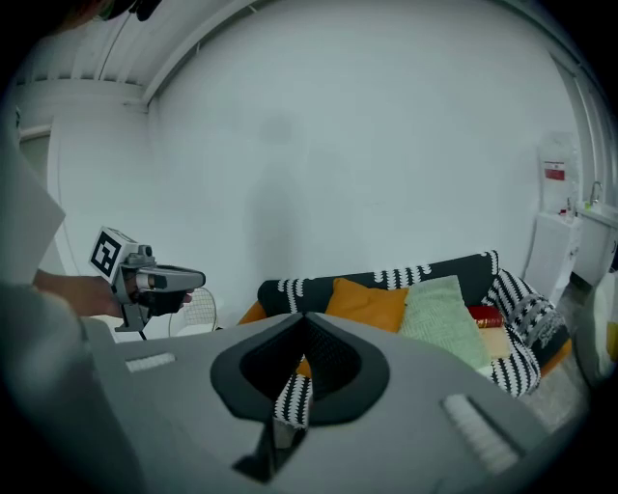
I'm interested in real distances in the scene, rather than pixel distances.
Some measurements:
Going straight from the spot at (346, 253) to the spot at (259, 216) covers 22 inches.
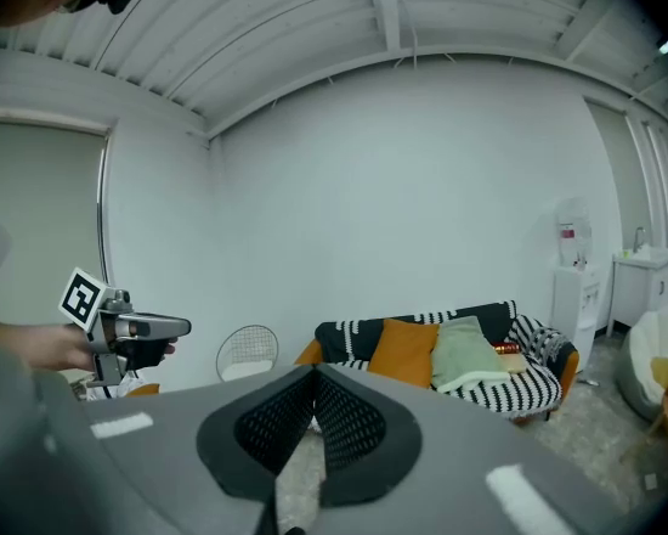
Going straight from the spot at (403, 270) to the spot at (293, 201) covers 40 inches.
